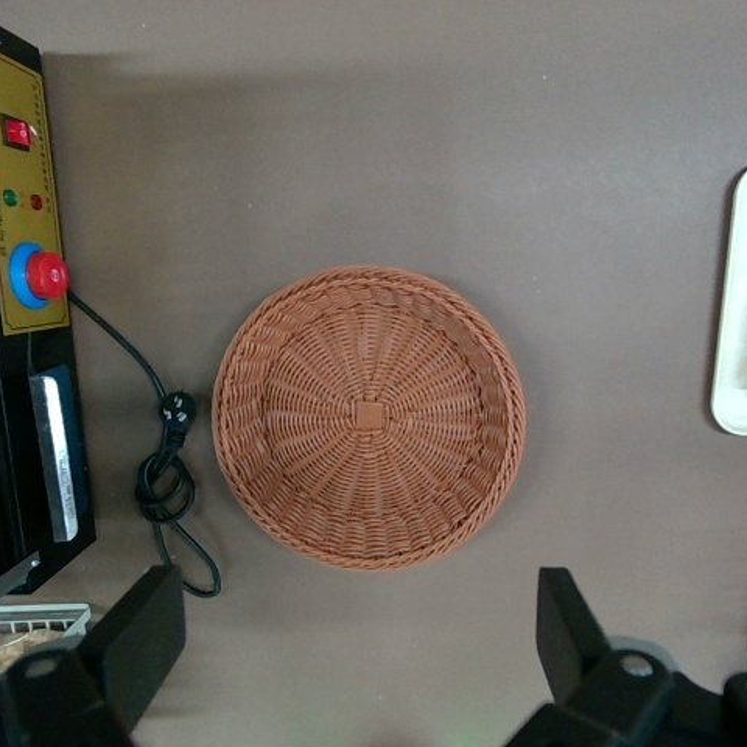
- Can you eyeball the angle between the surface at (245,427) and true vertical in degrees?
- 31°
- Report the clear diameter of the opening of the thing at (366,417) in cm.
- 27.3cm
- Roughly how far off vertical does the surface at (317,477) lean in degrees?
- 88°
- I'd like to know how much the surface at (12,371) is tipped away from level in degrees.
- 89°
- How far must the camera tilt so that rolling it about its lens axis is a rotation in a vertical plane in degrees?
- 79°
